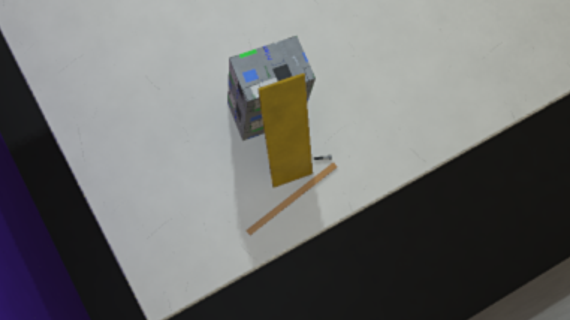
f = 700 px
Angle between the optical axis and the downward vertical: 18 deg
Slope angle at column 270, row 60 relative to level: 0 deg
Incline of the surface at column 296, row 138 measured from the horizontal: 63 deg
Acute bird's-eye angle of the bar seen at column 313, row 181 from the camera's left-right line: 40 deg
